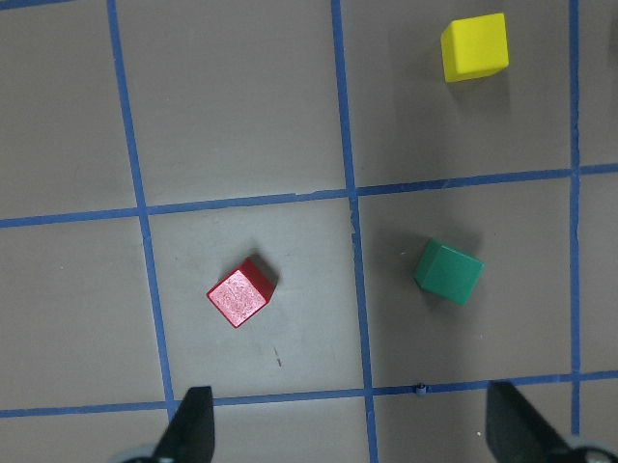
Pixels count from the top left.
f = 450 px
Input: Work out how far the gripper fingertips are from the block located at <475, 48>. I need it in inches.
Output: I'd put it at 14.8 in.
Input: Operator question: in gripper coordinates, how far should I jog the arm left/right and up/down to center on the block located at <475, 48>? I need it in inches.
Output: Move the gripper 5.5 in right and 7.9 in up.
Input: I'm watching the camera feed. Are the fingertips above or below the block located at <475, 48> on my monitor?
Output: In the camera image, the fingertips are below the block located at <475, 48>.
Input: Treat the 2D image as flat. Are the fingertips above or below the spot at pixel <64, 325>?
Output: The fingertips appear below the spot at pixel <64, 325> in the 2D image.
